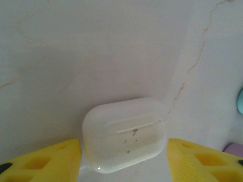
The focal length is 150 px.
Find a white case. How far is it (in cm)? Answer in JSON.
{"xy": [124, 134], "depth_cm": 8.8}
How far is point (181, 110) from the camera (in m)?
0.134
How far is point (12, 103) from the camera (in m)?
0.079
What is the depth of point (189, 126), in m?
0.142
